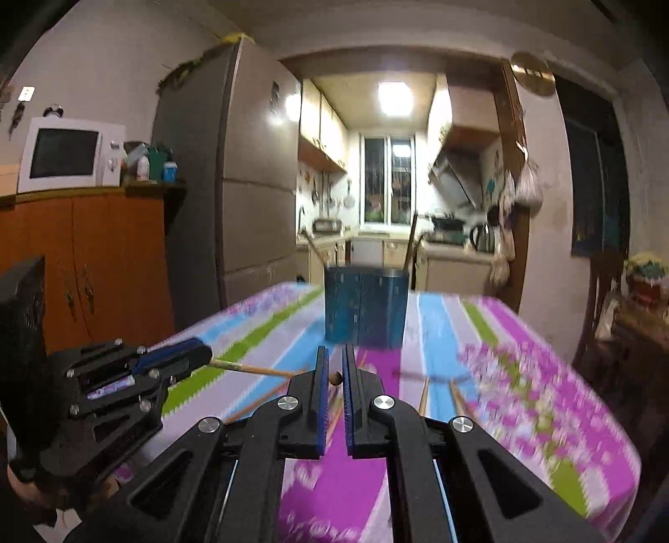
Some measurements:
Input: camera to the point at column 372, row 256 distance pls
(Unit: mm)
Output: 3089 mm
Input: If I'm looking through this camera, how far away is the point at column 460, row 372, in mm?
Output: 347 mm
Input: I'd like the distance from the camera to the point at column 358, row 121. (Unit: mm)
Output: 2871 mm
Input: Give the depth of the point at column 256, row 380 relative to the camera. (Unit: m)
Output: 0.339 m
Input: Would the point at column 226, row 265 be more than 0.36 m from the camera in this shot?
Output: yes
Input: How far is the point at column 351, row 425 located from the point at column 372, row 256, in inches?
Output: 121.0 in
